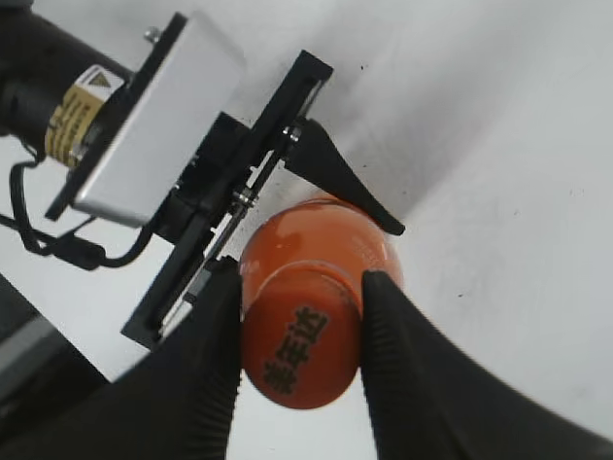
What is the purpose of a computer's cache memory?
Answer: Cache memory stores frequently used data so that the processor can access it quickly.
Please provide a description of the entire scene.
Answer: An orange object with a round, printed top is positioned on a pale, plain surface, with blurred dark gripper fingers reaching towards it from the lower edge. To the upper left is a black mechanical device with a grey plate, a yellow label, a cable and a pointed black part.
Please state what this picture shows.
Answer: The picture shows an orange bottle with a printed cap viewed from above on a pale surface, with dark gripper fingers near it and a black mechanical device beside it.
distance the spot at pixel 123,189 and the cap at 301,350
(Unit: cm) Round it. Digits only.
Answer: 7
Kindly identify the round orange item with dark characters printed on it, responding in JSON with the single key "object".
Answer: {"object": "bottle cap"}
farther from camera: the cap at 301,350 or the spot at pixel 478,68?
Answer: spot at pixel 478,68
